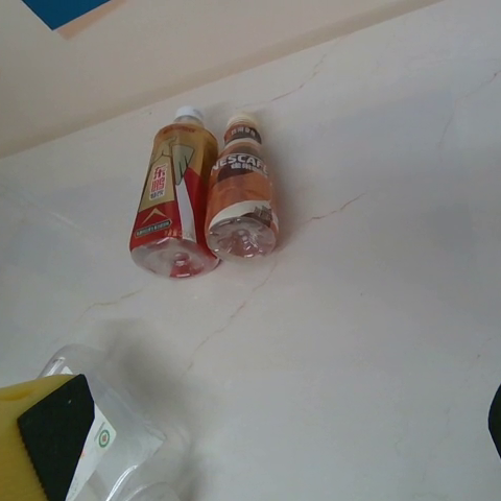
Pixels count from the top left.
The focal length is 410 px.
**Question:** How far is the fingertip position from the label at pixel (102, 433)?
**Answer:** 242 millimetres

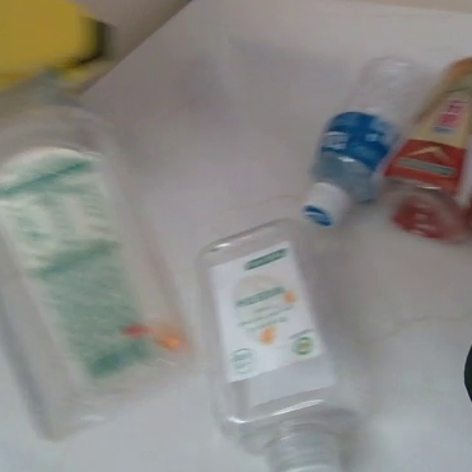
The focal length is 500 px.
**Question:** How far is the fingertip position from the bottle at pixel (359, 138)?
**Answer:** 312 millimetres

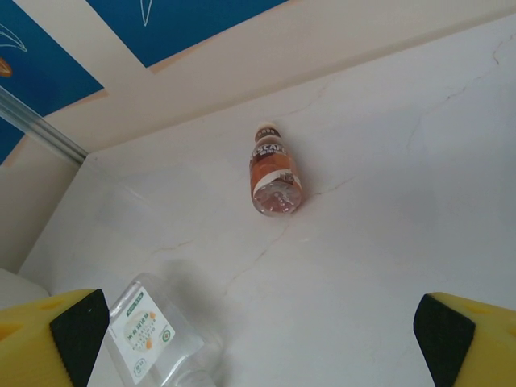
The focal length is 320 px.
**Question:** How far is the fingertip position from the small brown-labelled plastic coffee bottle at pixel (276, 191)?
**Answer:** 259 millimetres

